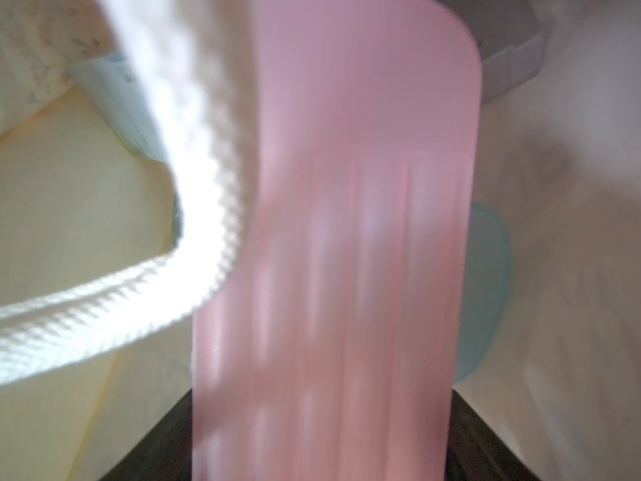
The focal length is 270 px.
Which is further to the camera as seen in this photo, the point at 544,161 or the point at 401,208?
the point at 544,161

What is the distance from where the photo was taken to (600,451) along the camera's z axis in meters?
0.119

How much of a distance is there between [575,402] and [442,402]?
0.103 metres

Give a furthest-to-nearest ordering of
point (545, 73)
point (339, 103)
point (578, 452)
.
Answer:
point (545, 73) > point (578, 452) > point (339, 103)

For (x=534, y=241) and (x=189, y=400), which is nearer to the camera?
(x=189, y=400)

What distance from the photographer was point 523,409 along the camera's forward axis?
13.4cm

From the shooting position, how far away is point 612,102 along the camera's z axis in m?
0.128

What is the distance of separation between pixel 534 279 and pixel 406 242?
11.6 cm

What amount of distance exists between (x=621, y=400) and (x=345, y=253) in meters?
0.151

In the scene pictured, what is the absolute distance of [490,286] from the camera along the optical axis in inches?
5.77

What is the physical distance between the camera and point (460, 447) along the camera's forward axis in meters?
0.068

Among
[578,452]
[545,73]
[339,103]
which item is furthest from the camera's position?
[545,73]

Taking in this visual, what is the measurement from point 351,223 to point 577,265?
135 millimetres

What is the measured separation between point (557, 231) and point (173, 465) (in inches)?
6.98

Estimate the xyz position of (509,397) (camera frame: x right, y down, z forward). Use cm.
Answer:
(9.8, 7.6, 13.8)

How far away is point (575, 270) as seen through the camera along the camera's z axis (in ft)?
0.424

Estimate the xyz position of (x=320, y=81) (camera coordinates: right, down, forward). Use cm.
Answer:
(0.0, -3.0, 5.5)

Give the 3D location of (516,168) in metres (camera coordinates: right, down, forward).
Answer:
(0.105, -0.035, 0.145)

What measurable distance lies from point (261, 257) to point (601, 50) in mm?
187

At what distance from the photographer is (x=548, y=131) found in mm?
140

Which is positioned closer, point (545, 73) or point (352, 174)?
point (352, 174)

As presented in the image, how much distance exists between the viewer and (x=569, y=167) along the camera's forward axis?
134mm

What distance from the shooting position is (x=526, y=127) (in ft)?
0.475
